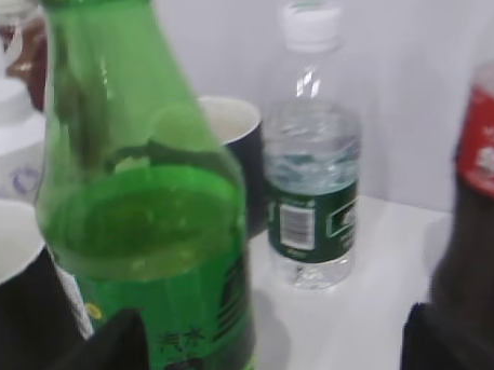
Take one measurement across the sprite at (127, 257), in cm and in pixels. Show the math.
Actual span ~ 5.2 cm
Opposite edges: (57, 264), (245, 247)
Apparent span = sqrt((245 - 57)**2 + (264 - 247)**2) = 189 px
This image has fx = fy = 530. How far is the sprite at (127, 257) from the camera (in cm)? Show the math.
Distance = focal length * actual span / apparent span = 530 * 5.2 / 189 = 14.6 cm
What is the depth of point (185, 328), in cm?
15.5
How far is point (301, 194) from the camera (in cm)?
29.7
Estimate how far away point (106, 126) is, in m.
0.129
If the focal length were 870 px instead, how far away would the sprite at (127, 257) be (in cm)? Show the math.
Distance = focal length * actual span / apparent span = 870 * 5.2 / 189 = 23.9 cm
